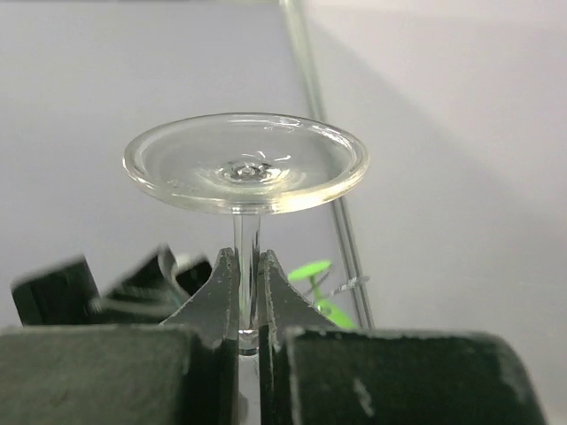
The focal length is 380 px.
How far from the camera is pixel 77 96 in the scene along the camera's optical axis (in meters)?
0.677

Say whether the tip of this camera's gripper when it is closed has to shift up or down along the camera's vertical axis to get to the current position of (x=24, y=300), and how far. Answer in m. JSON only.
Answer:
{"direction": "down", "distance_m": 0.061}

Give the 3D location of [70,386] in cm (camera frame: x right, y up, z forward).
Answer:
(-1.8, -1.4, 3.0)

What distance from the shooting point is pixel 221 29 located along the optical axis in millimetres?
833

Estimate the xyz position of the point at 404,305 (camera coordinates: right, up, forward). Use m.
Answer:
(0.270, -0.208, 0.879)

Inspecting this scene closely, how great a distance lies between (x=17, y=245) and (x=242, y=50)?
1.983ft

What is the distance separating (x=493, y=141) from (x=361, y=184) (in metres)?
0.312

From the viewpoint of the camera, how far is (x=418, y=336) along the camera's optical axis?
0.035m

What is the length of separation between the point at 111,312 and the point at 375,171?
696mm

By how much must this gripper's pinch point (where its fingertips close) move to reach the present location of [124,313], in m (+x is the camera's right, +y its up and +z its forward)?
(-0.101, -0.055, 0.117)

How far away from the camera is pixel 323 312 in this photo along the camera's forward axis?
602mm

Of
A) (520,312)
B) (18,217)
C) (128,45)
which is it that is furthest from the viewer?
(128,45)

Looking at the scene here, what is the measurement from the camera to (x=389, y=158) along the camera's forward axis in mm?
820

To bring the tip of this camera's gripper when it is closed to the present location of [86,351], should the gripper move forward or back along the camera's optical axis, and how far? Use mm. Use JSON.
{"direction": "back", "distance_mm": 117}

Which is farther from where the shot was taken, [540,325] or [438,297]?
[438,297]

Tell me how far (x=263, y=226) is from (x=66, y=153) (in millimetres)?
422

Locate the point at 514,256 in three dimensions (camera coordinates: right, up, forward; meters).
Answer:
(0.377, -0.072, 0.653)

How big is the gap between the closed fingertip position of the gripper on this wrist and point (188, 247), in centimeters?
64.9

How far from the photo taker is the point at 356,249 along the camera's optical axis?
0.968 metres

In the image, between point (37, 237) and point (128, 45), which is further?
point (128, 45)

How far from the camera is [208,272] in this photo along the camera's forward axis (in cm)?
41.2

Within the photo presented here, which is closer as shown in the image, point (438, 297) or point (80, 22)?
point (80, 22)

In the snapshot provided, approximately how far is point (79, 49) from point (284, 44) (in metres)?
0.460

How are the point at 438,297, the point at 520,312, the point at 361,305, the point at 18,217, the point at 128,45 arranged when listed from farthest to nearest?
the point at 361,305, the point at 438,297, the point at 128,45, the point at 520,312, the point at 18,217

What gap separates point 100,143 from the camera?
27.29 inches

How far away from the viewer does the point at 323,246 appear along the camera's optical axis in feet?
3.092

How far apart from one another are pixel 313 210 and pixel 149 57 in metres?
0.493
